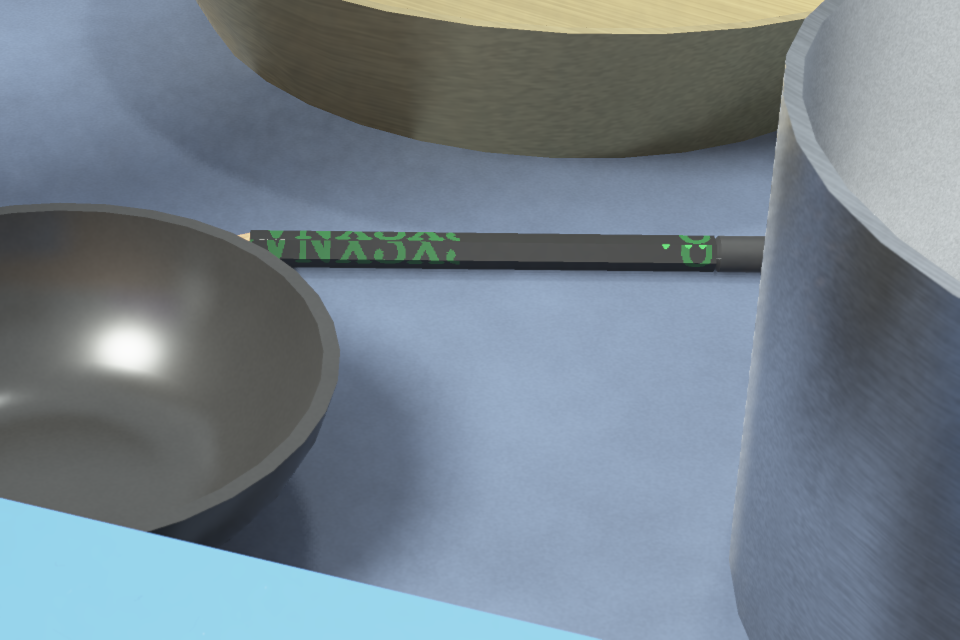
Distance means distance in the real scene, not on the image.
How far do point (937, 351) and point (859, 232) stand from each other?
0.021 meters

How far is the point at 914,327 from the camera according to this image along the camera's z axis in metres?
0.272

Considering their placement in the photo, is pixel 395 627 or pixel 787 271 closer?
pixel 395 627

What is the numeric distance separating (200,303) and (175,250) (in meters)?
0.012

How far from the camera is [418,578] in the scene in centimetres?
35.4

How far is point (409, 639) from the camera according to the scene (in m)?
0.258

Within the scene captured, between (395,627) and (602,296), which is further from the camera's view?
(602,296)

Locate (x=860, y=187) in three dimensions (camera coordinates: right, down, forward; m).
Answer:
(0.072, -0.025, 0.376)

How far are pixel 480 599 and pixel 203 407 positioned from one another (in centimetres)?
7.0

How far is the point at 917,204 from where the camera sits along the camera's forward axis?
391mm

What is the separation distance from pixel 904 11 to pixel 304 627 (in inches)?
6.77

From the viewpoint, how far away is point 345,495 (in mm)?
373

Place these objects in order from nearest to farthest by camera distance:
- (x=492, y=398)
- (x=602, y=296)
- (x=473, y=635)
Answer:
(x=473, y=635), (x=492, y=398), (x=602, y=296)

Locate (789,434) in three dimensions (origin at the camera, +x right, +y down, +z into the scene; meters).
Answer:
(0.049, 0.018, 0.313)

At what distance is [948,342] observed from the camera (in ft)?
0.876

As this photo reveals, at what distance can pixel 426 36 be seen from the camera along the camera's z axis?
1.474ft

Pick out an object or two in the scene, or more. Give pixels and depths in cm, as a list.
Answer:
- pencil (512, 251): 43.6 cm

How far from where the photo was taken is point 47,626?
25.7 centimetres
